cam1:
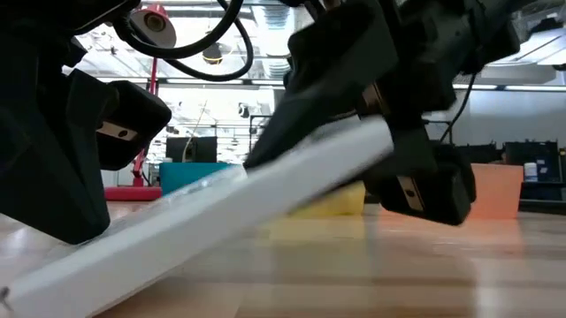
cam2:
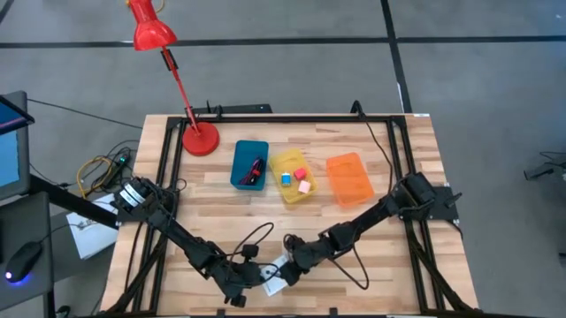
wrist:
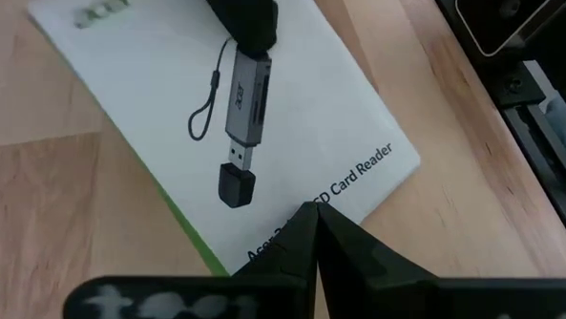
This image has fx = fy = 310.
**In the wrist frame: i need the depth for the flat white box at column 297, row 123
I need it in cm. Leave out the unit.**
10.9

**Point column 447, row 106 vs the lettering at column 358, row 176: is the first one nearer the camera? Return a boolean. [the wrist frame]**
False

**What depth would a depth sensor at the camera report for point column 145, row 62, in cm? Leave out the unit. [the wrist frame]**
10.6

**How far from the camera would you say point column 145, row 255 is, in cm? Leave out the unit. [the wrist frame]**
11.0

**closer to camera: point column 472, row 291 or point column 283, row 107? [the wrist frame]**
point column 472, row 291

